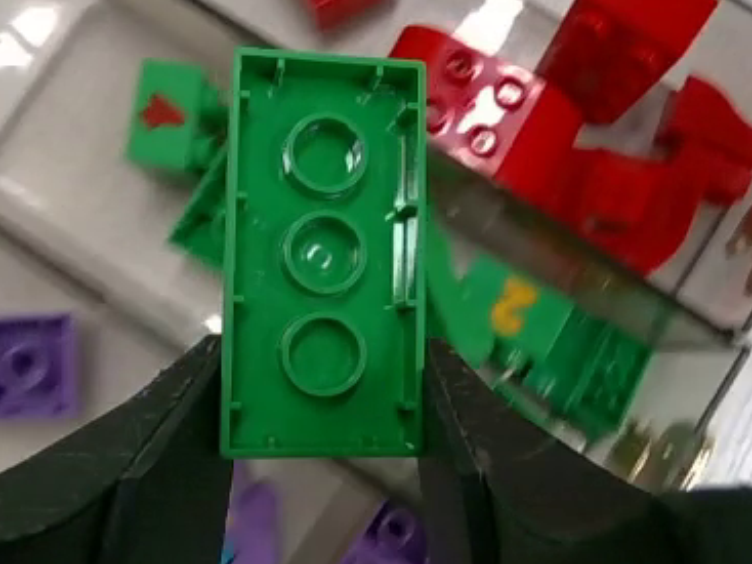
Input: If the green brick located at (199, 228) were slid straight up to the top edge of the photo, would it still be in the left half?
Output: yes
Input: Someone sharing the camera's viewpoint is told to glance toward the green brick located at (199, 228). With 12 o'clock straight ahead, should they glance nearer 9 o'clock or 3 o'clock?
Output: 9 o'clock
Input: Of the statements the green brick located at (199, 228) is nearer or the green lego located at (322, 337) is nearer, regarding closeness to the lens, which one holds?
Output: the green lego is nearer
Input: If pixel size alone were used to judge real size, would that method overestimate or underestimate the green lego located at (322, 337) relative to the green brick located at (199, 228)?
Output: overestimate
